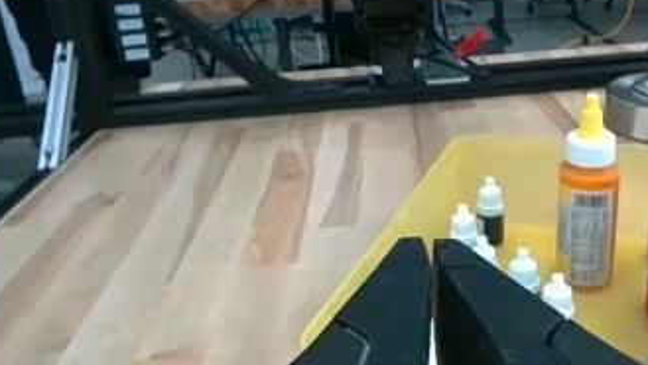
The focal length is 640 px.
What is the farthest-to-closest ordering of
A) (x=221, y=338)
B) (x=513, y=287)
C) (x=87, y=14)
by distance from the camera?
(x=87, y=14), (x=221, y=338), (x=513, y=287)

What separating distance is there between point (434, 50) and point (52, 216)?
47.4 cm

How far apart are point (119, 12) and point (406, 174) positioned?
0.463m

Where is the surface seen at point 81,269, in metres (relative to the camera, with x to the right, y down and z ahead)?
(-0.177, 0.063, 0.487)

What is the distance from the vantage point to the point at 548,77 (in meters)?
0.738

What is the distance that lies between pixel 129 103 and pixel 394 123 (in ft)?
1.130

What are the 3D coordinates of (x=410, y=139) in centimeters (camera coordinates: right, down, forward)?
(9.0, -4.5, 65.0)

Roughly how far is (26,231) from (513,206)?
1.311ft

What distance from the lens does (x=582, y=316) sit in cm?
36.3

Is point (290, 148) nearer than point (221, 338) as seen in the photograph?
No

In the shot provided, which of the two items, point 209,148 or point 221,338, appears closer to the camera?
point 221,338

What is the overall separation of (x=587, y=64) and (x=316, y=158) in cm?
38.2

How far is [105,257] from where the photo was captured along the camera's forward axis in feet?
1.645

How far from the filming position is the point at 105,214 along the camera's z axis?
572mm

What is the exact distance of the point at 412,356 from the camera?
0.067 meters

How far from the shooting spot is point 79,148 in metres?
0.733

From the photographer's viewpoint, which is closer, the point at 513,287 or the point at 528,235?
the point at 513,287

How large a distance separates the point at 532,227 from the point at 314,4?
4.509 feet

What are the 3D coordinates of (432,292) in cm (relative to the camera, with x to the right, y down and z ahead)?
(1.5, 1.5, 8.8)

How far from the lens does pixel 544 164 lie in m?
0.436

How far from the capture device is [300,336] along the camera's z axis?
1.256 ft

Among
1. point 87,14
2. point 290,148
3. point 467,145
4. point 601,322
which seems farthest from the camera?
point 87,14

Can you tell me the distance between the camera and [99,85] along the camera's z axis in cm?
77.2
